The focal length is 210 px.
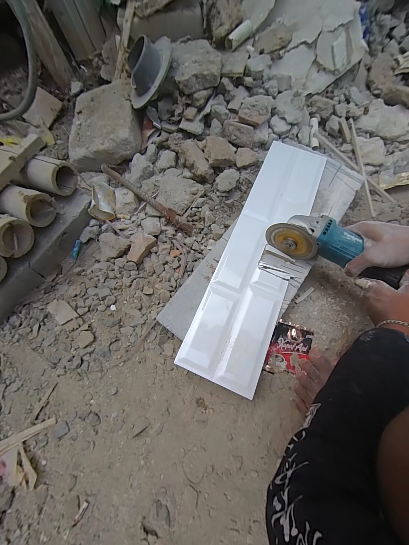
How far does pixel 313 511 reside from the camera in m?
0.154

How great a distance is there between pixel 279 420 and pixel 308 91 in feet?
2.830

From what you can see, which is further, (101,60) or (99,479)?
(101,60)

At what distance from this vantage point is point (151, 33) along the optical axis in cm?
62.6

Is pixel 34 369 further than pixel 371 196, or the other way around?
pixel 371 196

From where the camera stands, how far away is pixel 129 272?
0.521 m

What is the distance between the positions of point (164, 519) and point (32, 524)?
22.6 centimetres

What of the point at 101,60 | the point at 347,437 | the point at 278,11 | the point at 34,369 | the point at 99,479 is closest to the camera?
the point at 347,437

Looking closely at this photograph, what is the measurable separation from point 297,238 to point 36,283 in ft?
1.986

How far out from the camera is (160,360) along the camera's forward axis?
445 millimetres

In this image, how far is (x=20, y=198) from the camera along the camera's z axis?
1.370ft

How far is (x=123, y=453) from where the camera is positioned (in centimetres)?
37.2

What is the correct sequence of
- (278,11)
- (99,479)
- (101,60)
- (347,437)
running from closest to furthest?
(347,437) → (99,479) → (278,11) → (101,60)

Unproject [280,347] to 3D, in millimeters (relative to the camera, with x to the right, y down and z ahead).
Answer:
(166, 164, 453)

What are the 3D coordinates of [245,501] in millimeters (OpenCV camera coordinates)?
(67, 381, 345)

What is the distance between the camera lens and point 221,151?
0.528m

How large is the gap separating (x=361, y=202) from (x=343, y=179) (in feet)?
0.398

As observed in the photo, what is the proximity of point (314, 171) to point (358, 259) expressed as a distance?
0.301 m

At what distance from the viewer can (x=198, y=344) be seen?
380mm

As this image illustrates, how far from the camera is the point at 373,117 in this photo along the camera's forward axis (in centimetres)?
60.9

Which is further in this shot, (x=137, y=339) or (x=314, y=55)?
(x=314, y=55)

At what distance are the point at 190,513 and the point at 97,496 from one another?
6.18 inches

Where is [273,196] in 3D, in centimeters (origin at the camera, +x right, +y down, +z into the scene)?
(16.5, -18.2, 49.6)
